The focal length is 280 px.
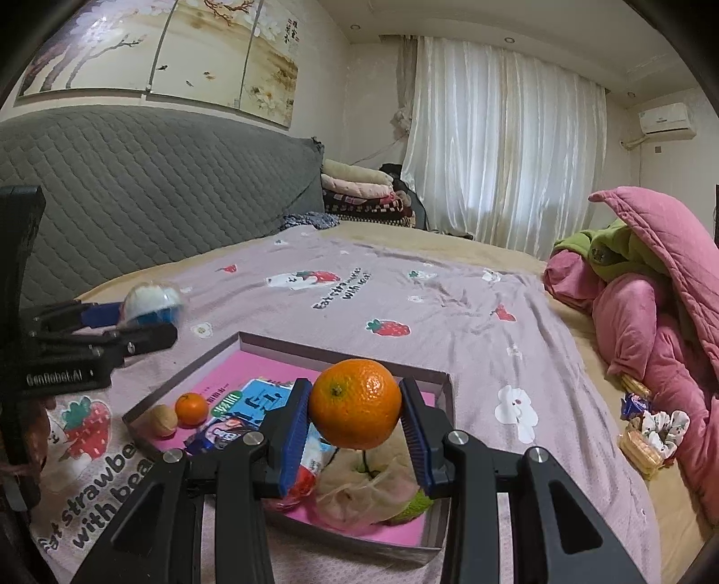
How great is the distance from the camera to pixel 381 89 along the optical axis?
2155 millimetres

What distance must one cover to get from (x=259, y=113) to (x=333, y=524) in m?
1.850

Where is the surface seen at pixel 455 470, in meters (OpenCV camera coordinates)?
(0.027, 0.043, 0.064)

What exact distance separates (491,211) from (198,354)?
273.8 centimetres

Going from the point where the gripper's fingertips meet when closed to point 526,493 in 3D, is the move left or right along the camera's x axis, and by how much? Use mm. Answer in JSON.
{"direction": "right", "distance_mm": 44}

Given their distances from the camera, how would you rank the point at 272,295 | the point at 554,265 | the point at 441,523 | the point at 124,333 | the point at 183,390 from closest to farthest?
1. the point at 124,333
2. the point at 441,523
3. the point at 183,390
4. the point at 272,295
5. the point at 554,265

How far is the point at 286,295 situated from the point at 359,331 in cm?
19.2

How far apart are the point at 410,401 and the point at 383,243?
1.091 m

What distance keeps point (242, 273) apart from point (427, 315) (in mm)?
455

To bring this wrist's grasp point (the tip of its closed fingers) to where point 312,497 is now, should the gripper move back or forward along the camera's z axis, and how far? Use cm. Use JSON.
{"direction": "forward", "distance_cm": 3.7}

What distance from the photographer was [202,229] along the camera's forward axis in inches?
34.62

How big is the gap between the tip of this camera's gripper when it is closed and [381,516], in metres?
0.100

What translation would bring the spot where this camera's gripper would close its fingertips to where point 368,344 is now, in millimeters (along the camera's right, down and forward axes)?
(17, 11, 305)

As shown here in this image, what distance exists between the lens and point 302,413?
0.310 ft

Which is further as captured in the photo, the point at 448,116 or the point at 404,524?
the point at 448,116

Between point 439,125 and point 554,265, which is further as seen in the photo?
point 439,125

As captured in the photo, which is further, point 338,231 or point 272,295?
point 338,231

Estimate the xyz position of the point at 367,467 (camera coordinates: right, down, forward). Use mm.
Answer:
(7, 105, 169)

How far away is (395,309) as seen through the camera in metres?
0.551

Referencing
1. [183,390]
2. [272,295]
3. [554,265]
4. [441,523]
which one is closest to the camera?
[441,523]

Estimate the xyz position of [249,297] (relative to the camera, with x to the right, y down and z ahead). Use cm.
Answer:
(-21.8, -3.4, 53.1)

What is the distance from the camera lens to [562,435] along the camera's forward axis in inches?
9.66

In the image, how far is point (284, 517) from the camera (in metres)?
0.141

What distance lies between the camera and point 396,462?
16.5 centimetres

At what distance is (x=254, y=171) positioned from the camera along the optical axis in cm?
110.7

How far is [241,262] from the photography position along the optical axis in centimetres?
73.1

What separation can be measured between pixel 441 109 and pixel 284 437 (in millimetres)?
2954
